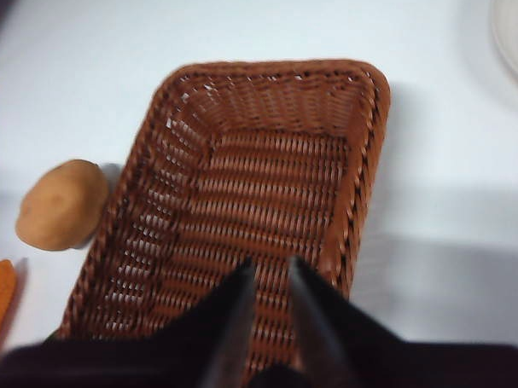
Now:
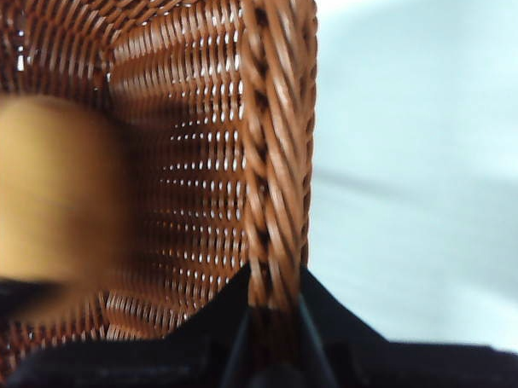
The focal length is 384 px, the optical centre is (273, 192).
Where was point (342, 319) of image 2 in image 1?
on the gripper
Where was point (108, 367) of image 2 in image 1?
on the gripper
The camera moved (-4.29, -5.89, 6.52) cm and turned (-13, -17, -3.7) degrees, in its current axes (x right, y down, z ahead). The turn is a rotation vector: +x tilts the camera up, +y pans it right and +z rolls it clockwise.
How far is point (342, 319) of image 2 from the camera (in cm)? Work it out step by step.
In image 1: it moves with the camera, so can't triangulate
Estimated depth ≈ 8.8 cm
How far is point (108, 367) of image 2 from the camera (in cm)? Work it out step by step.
In image 1: it moves with the camera, so can't triangulate
Estimated depth ≈ 5.4 cm
